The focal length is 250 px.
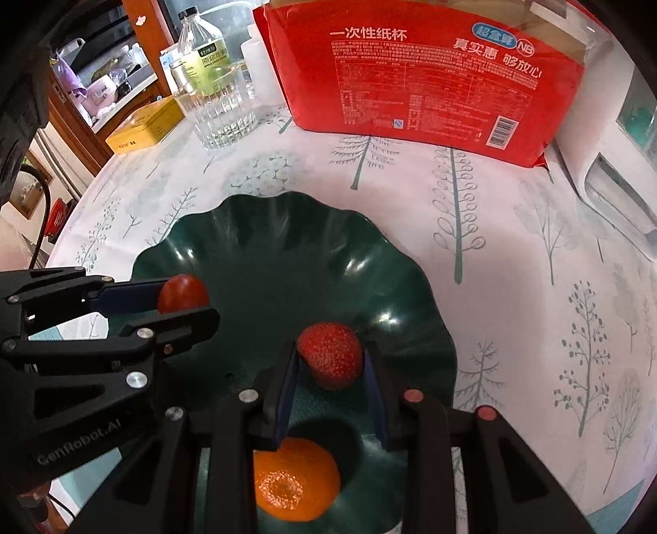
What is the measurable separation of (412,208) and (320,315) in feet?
0.350

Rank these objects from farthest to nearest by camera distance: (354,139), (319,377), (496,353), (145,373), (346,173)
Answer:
1. (354,139)
2. (346,173)
3. (496,353)
4. (319,377)
5. (145,373)

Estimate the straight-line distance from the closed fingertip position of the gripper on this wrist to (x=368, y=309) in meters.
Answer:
0.031

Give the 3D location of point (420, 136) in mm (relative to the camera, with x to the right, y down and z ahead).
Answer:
(88, -140, 200)

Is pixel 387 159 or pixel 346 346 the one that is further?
pixel 387 159

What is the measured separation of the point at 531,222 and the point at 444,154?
10.4 cm

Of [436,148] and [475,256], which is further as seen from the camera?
[436,148]

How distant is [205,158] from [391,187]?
213mm

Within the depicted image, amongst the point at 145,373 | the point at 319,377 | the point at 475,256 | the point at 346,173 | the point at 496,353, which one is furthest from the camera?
the point at 346,173

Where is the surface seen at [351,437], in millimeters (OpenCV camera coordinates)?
(12, 82, 115)

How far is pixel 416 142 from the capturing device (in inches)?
8.27

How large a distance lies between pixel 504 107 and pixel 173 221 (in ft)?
1.049

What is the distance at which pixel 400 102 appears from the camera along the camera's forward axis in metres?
0.167

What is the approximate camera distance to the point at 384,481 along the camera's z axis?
0.094m

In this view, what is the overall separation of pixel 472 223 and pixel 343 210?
10.2cm

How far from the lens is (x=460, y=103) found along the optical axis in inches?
5.83

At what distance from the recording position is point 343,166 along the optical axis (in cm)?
20.4

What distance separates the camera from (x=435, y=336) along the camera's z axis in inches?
4.57

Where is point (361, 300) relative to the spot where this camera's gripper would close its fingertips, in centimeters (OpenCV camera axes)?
(1.7, -2.6, 1.2)

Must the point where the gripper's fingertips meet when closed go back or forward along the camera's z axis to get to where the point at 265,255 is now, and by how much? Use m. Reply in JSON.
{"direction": "forward", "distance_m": 0.032}

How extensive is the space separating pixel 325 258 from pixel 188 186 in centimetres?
18.5

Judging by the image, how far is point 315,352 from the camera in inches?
4.16

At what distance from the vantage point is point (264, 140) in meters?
0.237

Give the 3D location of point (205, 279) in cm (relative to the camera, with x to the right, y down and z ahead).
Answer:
(-8.7, -0.2, 16.3)

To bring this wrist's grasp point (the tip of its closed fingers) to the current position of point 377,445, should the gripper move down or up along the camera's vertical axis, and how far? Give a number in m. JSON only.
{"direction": "down", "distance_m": 0.047}

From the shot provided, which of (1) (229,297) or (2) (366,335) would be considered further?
(1) (229,297)

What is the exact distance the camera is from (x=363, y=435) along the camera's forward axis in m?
0.114
